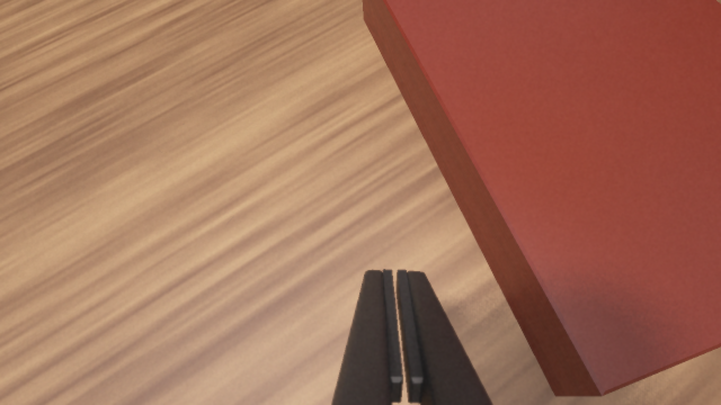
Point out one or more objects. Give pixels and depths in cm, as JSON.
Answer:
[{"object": "box", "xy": [578, 167], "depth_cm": 11.1}]

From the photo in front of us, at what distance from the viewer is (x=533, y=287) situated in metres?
0.10

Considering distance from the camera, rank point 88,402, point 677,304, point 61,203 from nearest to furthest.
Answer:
point 677,304 → point 88,402 → point 61,203

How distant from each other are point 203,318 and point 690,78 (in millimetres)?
161

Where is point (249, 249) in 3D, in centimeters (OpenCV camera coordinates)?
(-3.7, 1.5, 13.7)

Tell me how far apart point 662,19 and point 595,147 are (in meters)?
0.06

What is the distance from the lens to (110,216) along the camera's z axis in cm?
14.5

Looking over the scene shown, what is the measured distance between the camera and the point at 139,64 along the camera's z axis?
175mm

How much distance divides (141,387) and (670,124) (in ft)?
0.55

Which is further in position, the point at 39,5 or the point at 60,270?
the point at 39,5

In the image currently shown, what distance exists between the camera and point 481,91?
0.404 feet

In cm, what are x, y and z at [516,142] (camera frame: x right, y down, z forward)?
(4.3, -1.7, 11.5)

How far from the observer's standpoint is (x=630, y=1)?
135 mm

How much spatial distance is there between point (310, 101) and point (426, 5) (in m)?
0.05

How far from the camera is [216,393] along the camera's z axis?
0.391 ft

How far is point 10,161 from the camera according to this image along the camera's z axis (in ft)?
0.52

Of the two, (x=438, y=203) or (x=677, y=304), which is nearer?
(x=677, y=304)

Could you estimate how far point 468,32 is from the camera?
0.438 ft
